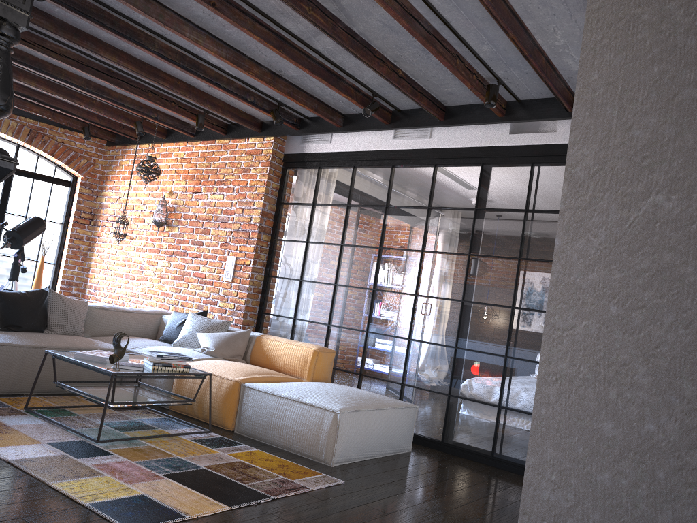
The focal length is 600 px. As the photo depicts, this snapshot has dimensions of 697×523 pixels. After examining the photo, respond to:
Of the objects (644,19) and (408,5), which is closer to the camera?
(644,19)

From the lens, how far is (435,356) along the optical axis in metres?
4.88

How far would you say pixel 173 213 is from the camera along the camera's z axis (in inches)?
268

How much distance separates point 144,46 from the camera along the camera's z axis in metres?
4.38

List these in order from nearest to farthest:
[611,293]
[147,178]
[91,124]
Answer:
[611,293]
[147,178]
[91,124]

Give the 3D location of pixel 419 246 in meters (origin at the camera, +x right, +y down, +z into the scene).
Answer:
(0.60, -0.16, 5.13)

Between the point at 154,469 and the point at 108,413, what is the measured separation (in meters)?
1.26

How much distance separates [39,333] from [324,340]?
2374 millimetres

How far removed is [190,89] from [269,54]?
4.11 ft

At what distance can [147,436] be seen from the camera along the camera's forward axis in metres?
3.63

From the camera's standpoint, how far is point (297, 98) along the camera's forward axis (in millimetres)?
4984

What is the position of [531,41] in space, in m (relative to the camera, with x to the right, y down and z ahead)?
(1.07, -1.31, 3.53)

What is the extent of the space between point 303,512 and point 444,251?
2692 mm

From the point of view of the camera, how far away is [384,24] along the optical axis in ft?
12.1

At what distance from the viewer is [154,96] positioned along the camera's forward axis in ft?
18.6

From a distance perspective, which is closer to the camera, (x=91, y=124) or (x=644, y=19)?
(x=644, y=19)

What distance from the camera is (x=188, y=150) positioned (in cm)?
682

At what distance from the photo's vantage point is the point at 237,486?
9.96 feet

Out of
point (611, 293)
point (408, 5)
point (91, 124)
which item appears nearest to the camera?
point (611, 293)

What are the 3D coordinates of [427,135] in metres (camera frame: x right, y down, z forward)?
(0.69, -1.15, 5.32)

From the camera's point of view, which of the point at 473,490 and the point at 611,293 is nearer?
the point at 611,293

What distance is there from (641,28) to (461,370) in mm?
4284

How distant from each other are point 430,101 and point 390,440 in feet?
8.43
